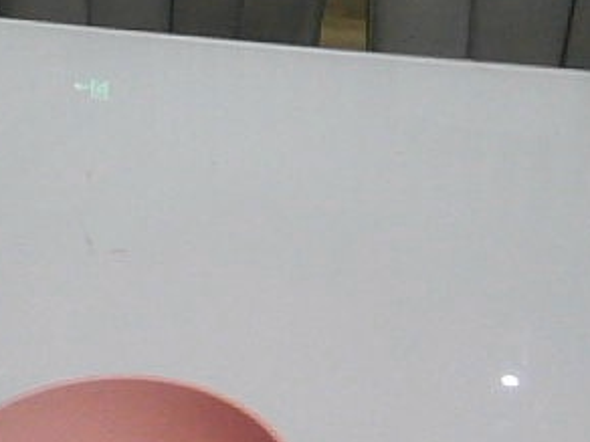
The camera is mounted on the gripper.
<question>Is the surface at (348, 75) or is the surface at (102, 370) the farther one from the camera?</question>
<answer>The more distant is the surface at (348, 75).</answer>
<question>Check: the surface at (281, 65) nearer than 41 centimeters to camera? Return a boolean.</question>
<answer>False</answer>
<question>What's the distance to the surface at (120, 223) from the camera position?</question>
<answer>I'd say 61.2 centimeters.</answer>
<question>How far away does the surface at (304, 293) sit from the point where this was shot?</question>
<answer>Roughly 55.2 centimeters.</answer>
